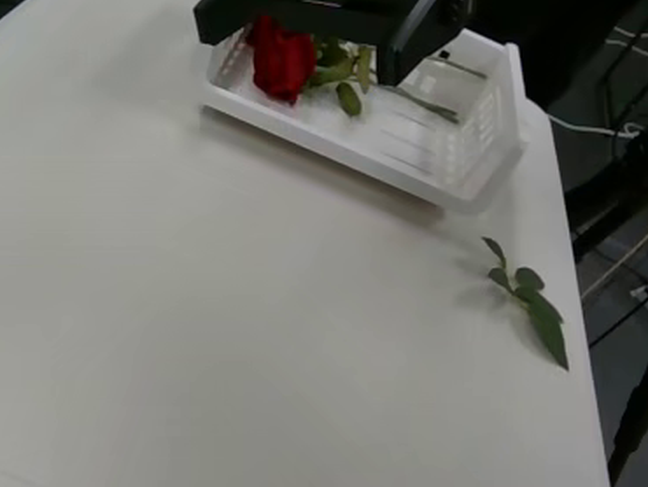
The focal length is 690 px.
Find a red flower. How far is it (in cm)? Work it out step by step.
Location: (282, 63)
Opposite edges: (255, 50), (309, 75)
Apparent span = √((309 − 255)² + (75 − 50)²) = 60 px
Actual span ≈ 7.4 cm
Distance = focal length × actual span / apparent span = 690 × 7.4 / 60 = 85.1 cm
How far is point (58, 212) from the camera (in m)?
0.605
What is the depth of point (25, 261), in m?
0.558
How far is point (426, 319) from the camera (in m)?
0.660
